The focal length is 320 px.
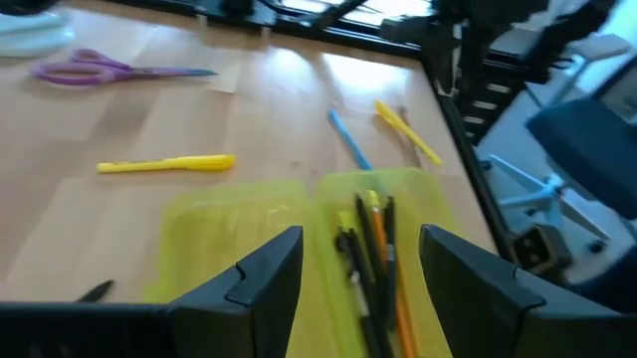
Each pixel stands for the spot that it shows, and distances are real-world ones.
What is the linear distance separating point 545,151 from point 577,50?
36.4cm

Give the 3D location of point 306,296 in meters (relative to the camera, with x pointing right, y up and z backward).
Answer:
(-0.014, -0.105, -0.295)

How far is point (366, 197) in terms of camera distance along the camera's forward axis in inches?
14.82

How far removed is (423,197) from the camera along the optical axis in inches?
15.68

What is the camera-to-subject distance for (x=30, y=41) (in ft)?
1.359

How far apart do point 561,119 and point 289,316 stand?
1.488 meters

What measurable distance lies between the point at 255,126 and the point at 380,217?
0.653ft

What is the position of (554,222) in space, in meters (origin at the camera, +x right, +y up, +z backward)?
(1.071, -0.183, -1.464)

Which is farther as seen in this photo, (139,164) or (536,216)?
(536,216)

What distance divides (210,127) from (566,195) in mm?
1697

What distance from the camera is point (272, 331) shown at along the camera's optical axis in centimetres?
7.3

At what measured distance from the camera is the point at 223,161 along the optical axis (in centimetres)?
36.3

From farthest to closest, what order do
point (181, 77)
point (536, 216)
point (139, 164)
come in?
point (536, 216)
point (181, 77)
point (139, 164)

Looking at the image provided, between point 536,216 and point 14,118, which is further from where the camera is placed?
point 536,216

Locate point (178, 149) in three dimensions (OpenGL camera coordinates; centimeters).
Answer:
(-16.5, 3.8, -37.1)

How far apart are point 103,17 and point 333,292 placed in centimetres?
54.8

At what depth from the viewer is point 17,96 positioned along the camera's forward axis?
1.204 feet

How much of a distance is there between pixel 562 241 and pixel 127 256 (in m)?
0.424

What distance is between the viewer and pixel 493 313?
6.4 centimetres

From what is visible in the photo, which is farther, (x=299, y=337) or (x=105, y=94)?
(x=105, y=94)

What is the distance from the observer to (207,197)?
1.110ft

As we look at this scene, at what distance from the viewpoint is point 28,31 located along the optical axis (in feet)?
1.378

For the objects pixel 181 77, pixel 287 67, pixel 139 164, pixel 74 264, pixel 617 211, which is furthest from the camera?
pixel 617 211
